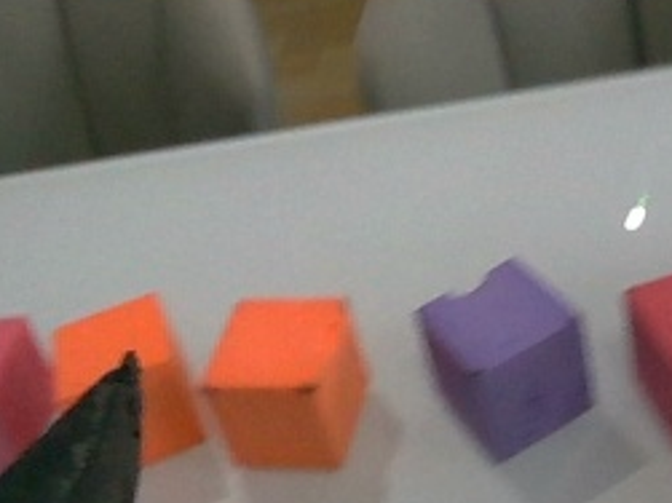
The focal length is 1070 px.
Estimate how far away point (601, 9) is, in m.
0.98
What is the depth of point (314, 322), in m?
0.53
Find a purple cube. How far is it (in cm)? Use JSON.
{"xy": [507, 338], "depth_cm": 49.4}
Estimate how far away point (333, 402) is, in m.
0.52
